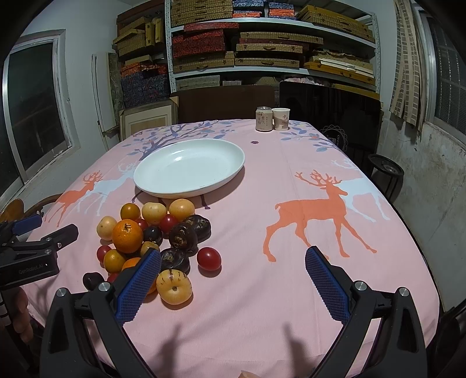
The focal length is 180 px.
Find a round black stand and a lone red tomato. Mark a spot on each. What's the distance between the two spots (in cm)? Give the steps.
Round black stand: at (386, 171), depth: about 96.3 cm
Lone red tomato: at (209, 258), depth: about 20.2 cm
Offset in the image plane: about 118.3 cm
Depth offset = 96.3 - 20.2 = 76.1 cm
Straight-line distance = sqrt(offset in the image plane^2 + depth offset^2) = sqrt(118.3^2 + 76.1^2) = 140.7 cm
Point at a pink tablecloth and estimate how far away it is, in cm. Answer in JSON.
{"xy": [291, 209], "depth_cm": 29.4}
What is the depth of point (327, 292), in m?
0.073
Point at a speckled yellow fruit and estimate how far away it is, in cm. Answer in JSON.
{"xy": [174, 286], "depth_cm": 16.4}
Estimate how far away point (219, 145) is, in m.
0.467
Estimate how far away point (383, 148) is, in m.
1.232
